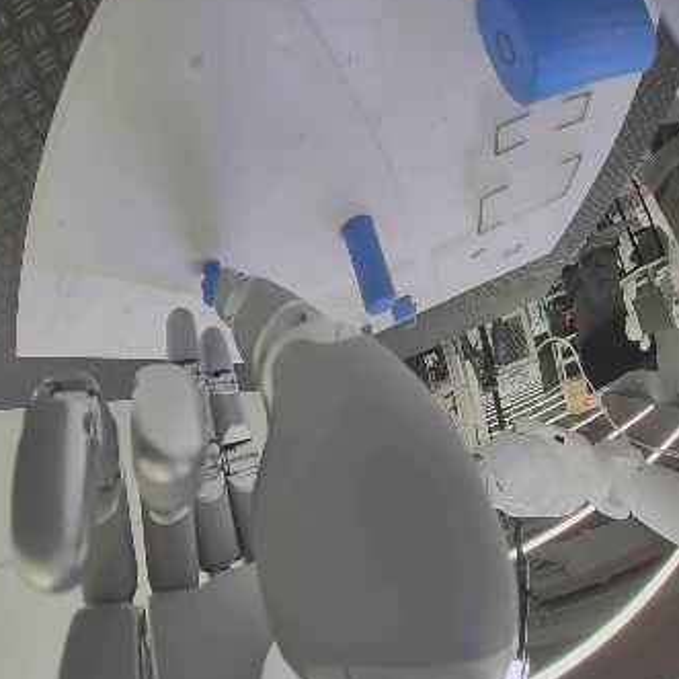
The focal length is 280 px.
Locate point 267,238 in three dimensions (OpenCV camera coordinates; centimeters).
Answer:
(-3.3, -3.9, 12.7)

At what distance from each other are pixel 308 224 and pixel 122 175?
0.274ft

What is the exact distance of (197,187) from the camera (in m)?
0.085

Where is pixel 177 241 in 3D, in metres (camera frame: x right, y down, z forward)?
(-0.066, -0.036, 0.101)

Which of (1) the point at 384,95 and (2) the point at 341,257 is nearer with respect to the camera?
(1) the point at 384,95

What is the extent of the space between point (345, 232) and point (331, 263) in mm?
36

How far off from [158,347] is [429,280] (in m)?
0.250

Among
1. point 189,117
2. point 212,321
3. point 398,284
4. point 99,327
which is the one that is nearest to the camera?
point 189,117

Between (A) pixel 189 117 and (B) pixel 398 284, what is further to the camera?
(B) pixel 398 284

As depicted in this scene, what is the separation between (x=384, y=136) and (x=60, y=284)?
166 mm

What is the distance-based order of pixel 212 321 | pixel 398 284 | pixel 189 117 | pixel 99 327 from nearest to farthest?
1. pixel 189 117
2. pixel 99 327
3. pixel 212 321
4. pixel 398 284

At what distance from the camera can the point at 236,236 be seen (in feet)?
0.382

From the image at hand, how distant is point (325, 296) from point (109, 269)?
0.154 meters

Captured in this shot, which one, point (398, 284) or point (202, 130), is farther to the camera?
point (398, 284)

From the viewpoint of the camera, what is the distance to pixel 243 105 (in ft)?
0.225

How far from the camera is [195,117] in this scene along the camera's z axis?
0.212 feet

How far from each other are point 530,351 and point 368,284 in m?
2.522

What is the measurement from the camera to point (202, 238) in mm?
107

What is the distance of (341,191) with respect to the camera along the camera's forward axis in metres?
0.119

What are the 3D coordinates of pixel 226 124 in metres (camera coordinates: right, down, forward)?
(-0.031, -0.054, 0.071)

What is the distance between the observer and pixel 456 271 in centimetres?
26.9

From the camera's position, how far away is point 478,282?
1.086 feet

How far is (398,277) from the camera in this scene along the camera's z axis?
0.239 metres
